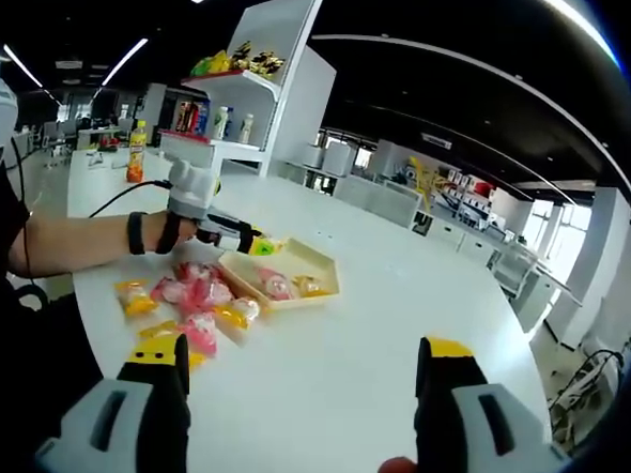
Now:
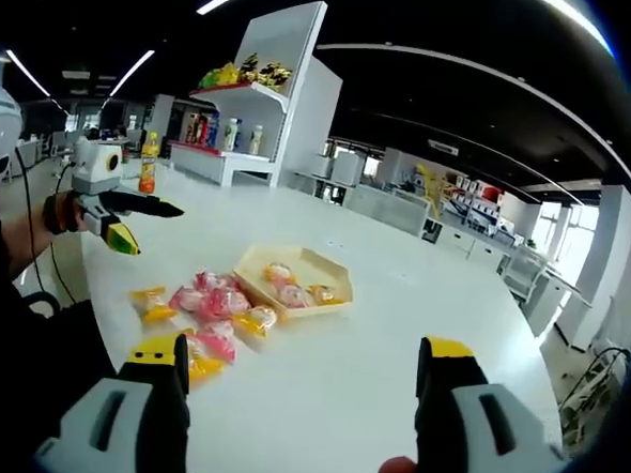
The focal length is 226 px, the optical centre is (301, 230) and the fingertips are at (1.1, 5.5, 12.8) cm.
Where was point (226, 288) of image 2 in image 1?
[209, 279]
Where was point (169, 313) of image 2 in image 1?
[151, 304]
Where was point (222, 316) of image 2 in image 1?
[205, 307]
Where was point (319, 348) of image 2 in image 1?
[303, 341]
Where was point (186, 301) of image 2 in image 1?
[169, 292]
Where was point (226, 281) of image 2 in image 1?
[209, 272]
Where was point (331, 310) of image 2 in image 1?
[316, 302]
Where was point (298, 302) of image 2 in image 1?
[283, 293]
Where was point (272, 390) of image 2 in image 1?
[254, 384]
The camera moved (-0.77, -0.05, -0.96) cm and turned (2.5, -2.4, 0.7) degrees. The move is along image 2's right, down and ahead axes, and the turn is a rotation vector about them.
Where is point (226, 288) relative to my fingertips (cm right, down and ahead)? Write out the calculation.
Same point in image 1: (209, 279)
Lens distortion: small
Without the rotation = (209, 279) rotated by (-2.5, 2.4, -0.7) degrees = (220, 290)
Shift in x = 220 − 226 = -6 px, too small to triangulate
Estimated depth ≈ 29.6 cm
Right of the camera ≈ -10.5 cm
Down from the camera ≈ 8.0 cm
Offset = (right, down, depth) − fingertips = (-10.5, 8.0, 29.6) − (1.1, 5.5, 12.8) = (-11.6, 2.5, 16.8) cm
Is that point where the fingertips would close? no
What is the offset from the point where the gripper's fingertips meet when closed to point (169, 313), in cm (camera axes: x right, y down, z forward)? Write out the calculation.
Same point in image 1: (151, 304)
Lens distortion: too large to triangulate
Estimated depth ≈ 23.1 cm
Right of the camera ≈ -16.3 cm
Down from the camera ≈ 10.2 cm
Offset = (right, down, depth) − fingertips = (-16.3, 10.2, 23.1) − (1.1, 5.5, 12.8) = (-17.4, 4.7, 10.3) cm
Is that point where the fingertips would close? no
